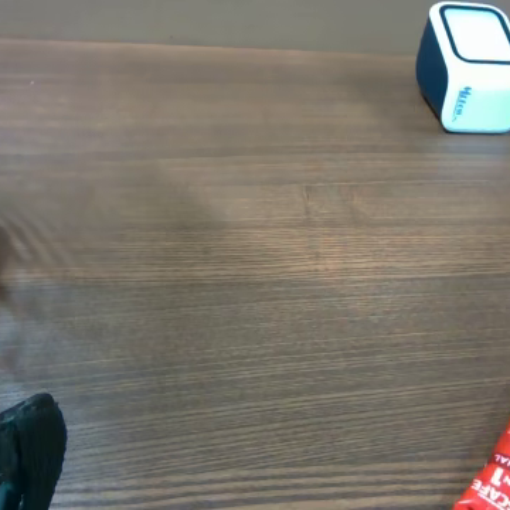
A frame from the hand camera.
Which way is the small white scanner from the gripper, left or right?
Right.
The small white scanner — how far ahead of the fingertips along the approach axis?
About 39.3 cm.
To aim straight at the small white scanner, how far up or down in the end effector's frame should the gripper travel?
Up: 3.9 cm.
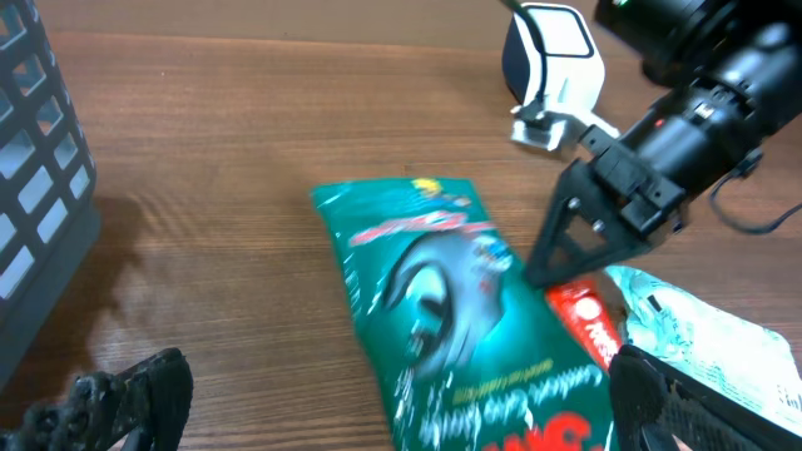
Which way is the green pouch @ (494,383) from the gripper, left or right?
Right.
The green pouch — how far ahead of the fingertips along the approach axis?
About 9.0 cm.
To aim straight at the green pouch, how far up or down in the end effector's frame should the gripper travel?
Down: 10.3 cm.
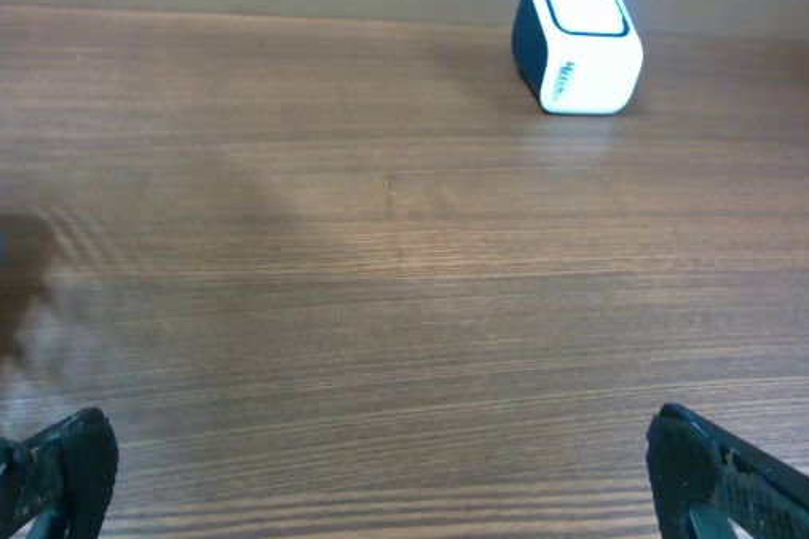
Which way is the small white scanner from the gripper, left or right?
Right.
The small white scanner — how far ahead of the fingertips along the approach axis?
About 39.4 cm.
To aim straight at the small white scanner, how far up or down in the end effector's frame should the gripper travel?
Up: 4.0 cm.
